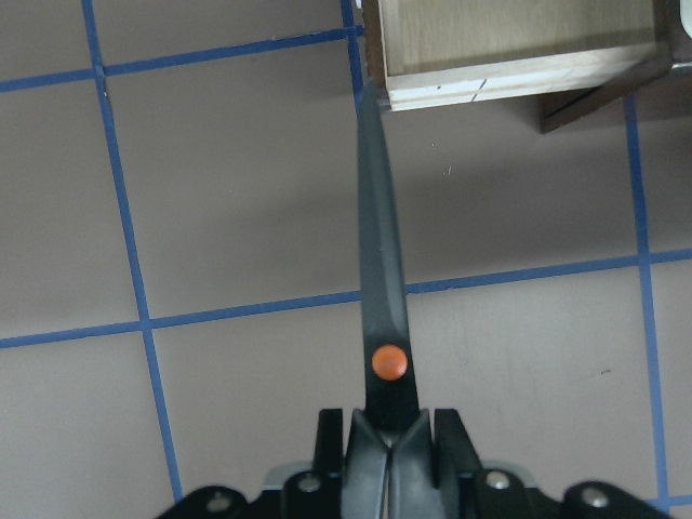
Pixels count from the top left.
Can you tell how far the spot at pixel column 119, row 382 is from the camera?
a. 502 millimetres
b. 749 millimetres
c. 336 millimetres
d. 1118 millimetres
a. 502 millimetres
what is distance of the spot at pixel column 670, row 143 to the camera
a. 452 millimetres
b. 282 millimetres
a. 452 millimetres
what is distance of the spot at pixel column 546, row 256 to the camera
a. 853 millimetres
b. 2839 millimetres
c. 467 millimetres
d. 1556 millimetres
c. 467 millimetres
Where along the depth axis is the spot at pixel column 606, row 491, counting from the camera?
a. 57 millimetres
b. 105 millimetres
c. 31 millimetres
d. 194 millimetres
b. 105 millimetres
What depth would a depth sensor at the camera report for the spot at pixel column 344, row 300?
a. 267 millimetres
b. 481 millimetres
b. 481 millimetres
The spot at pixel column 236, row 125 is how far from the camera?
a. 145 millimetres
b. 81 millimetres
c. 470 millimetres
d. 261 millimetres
c. 470 millimetres
